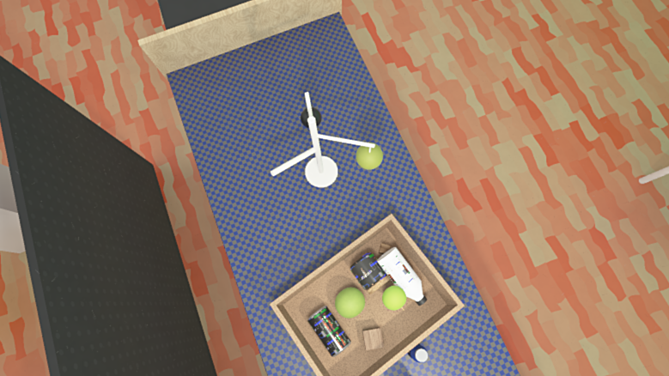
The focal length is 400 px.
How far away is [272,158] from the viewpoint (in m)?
1.267

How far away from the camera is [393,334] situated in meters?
1.107

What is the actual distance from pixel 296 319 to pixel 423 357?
36.1 cm

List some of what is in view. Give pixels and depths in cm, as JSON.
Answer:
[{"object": "bottle", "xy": [402, 275], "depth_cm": 105.4}, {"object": "jar", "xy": [369, 273], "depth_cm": 107.7}, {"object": "ball", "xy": [368, 156], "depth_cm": 94.8}]

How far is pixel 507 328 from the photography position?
1.673m

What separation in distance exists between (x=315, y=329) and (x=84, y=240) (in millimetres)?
687

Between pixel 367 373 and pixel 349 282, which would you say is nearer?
pixel 367 373

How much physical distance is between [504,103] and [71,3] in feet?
7.764

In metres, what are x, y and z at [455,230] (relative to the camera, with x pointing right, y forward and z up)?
(0.551, 1.795, -0.193)

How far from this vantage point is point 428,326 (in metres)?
1.020

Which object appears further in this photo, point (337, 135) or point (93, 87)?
point (93, 87)

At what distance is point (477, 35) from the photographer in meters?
2.075

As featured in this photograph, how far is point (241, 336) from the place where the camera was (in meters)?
1.697

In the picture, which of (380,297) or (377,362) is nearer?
(377,362)

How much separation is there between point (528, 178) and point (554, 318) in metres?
0.622

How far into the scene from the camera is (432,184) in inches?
73.12

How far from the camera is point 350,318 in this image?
112.2 centimetres

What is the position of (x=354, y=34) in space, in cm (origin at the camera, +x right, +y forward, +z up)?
(10.6, 209.7, 80.6)
